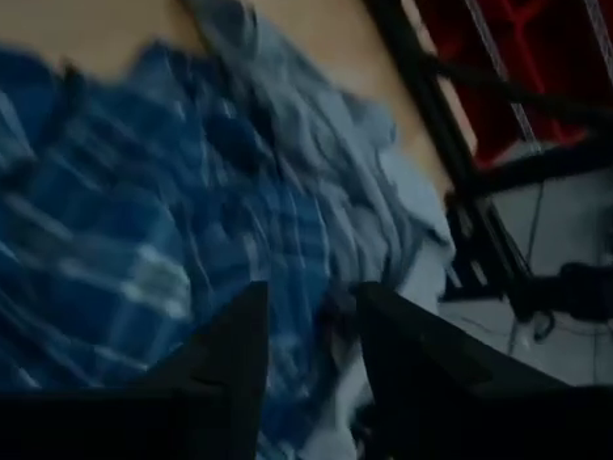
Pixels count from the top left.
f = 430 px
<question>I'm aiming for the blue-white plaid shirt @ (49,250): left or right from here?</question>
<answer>Left</answer>
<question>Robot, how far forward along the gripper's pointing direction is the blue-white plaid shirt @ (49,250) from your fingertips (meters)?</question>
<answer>About 0.068 meters</answer>
